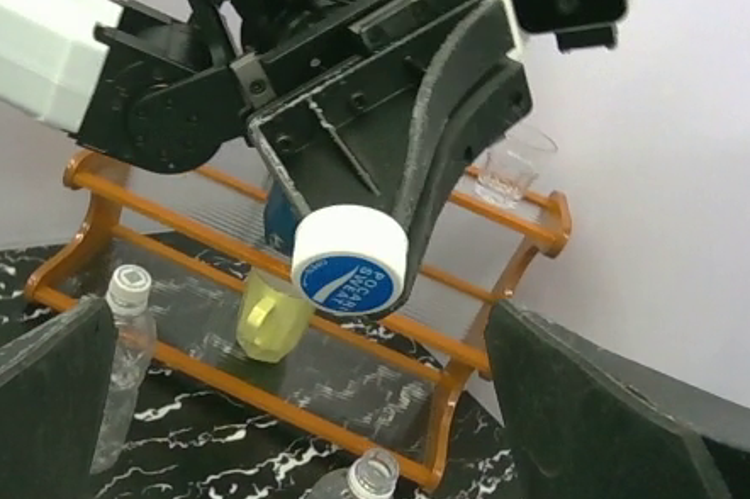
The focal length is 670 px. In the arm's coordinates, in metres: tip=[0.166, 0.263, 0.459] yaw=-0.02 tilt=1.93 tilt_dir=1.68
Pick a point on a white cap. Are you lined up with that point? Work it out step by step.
White cap: pixel (350, 252)
Where the gripper would land if it went straight down: below the image
Error right in the image ≈ 0.012 m
Error up in the image ≈ 0.017 m
Image right, in the arm's axes = (cos(yaw), sin(yaw)) = (cos(-0.02), sin(-0.02)) = (1.000, -0.020)
Image up, in the arm's axes = (-sin(yaw), cos(yaw)) = (0.020, 1.000)
Move = error right · image right + error up · image up = 0.012 · (1.000, -0.020) + 0.017 · (0.020, 1.000) = (0.012, 0.017) m
Target = tip + move = (0.166, 0.263) + (0.012, 0.017) = (0.178, 0.280) m
Length of the move = √(0.012² + 0.017²) = 0.021 m
Lined up (within 0.02 m)? 0.021 ≥ 0.02, so no
